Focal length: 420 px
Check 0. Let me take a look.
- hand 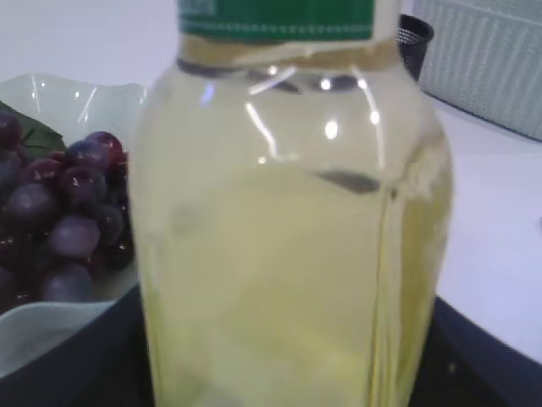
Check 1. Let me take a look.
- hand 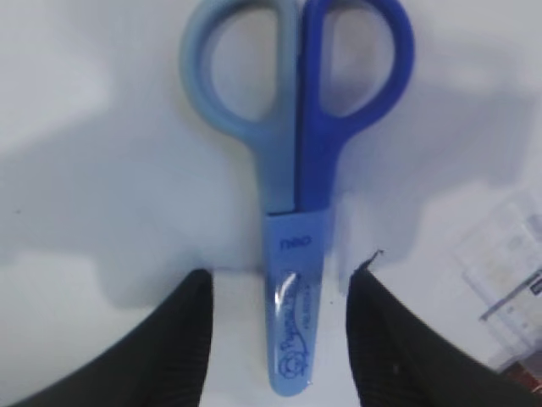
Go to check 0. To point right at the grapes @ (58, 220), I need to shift 0.087 m left and 0.001 m up.
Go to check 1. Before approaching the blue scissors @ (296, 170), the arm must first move 0.004 m right and 0.040 m up.
